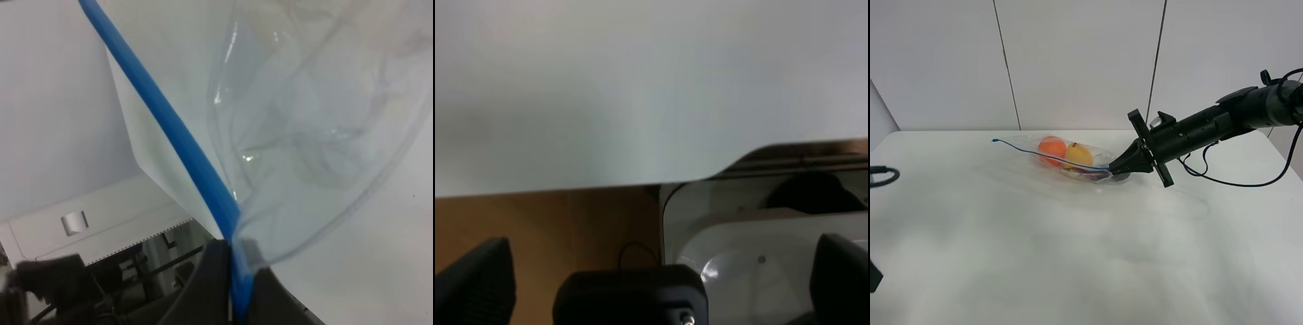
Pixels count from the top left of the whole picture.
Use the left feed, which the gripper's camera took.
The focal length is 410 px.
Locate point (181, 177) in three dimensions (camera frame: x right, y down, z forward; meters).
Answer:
(-0.052, 0.018, 0.622)

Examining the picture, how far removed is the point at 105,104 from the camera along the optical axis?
2.799 feet

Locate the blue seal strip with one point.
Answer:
(168, 129)

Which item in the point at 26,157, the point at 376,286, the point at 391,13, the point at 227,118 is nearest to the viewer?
the point at 391,13

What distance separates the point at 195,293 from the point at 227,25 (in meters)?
0.279

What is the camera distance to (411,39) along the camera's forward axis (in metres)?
0.193

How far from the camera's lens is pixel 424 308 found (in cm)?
23.7

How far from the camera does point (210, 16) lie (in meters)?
0.351

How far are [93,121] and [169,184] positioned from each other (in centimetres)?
27.6

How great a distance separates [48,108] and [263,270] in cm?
79.1

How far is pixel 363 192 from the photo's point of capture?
259 mm

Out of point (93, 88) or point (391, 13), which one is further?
point (93, 88)

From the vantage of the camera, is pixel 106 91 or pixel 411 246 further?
pixel 106 91

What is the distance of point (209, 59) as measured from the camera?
375 millimetres

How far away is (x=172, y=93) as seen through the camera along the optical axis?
19.00 inches

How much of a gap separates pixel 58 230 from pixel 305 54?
3.542 feet

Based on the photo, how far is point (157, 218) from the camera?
131.8cm

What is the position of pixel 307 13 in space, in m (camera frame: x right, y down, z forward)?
(0.055, -0.090, 0.245)
